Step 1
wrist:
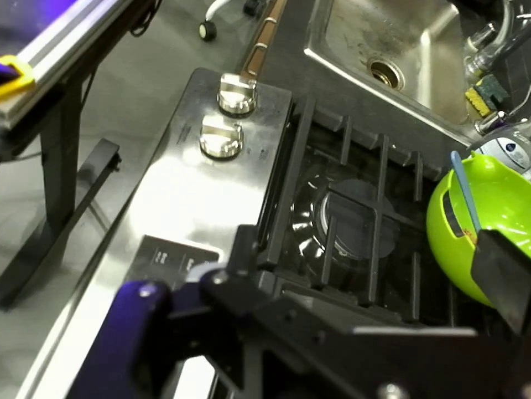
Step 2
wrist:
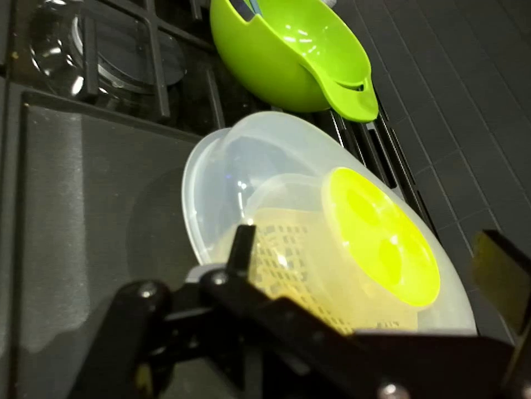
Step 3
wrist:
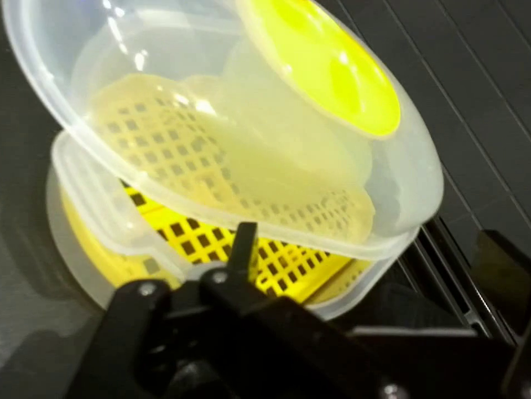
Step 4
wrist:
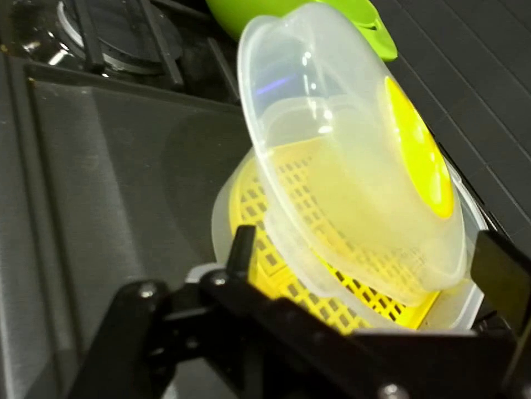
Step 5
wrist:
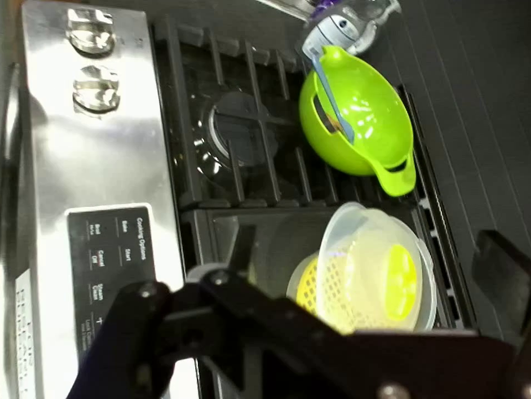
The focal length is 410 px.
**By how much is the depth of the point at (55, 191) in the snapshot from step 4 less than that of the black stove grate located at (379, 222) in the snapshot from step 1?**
10.3 inches

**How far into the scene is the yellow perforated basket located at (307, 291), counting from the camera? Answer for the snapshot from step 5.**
19.6 inches

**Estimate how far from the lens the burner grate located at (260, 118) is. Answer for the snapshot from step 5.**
22.8 inches

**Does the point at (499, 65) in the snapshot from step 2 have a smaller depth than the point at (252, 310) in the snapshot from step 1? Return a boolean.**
false

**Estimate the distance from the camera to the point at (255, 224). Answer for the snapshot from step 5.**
20.1 inches

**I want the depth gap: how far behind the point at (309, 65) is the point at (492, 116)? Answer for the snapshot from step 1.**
4.7 inches

